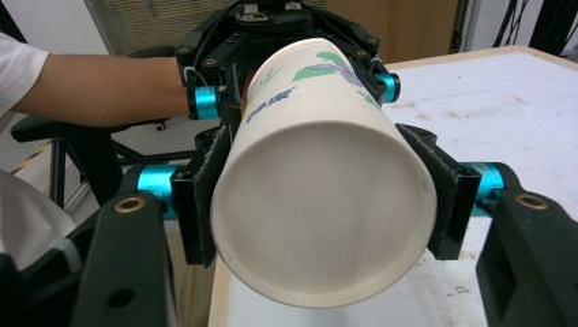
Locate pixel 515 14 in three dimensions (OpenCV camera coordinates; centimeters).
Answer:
(79.9, -52.4, 103.4)

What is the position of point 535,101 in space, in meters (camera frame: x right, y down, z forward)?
(0.324, -0.081, 0.386)

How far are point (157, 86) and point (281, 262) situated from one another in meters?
0.320

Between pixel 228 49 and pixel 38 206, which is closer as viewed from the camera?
pixel 228 49

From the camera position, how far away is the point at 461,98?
0.418 m

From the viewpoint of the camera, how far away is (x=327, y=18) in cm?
19.3

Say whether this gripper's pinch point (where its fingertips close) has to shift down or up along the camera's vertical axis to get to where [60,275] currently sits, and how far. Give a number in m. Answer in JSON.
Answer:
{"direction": "down", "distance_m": 0.018}

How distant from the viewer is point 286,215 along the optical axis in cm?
7.5

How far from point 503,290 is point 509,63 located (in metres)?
0.578

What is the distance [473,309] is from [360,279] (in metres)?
0.157

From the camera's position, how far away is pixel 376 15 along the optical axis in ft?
5.614

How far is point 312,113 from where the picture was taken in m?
0.066

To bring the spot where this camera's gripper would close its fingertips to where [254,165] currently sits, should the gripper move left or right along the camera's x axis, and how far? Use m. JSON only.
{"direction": "left", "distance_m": 0.017}

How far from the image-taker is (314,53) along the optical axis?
11.5 centimetres

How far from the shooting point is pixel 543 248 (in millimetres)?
55

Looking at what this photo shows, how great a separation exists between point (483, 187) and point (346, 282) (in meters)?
0.043

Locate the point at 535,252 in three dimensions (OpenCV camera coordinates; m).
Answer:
(0.045, 0.017, 0.054)

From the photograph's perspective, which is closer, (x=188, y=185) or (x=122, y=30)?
(x=188, y=185)

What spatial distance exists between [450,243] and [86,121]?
0.404 meters

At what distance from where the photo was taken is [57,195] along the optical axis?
3.849 feet

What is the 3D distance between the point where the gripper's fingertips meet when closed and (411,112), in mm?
342

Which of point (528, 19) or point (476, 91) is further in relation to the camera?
point (528, 19)

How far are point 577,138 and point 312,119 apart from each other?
1.294ft

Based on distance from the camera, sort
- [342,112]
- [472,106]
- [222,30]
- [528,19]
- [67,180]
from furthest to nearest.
[67,180]
[528,19]
[472,106]
[222,30]
[342,112]

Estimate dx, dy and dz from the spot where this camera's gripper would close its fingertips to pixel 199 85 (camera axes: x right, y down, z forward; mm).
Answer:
(-55, -47, 41)

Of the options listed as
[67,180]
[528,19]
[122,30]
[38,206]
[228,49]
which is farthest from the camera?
[122,30]

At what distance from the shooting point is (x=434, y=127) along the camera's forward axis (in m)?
0.367
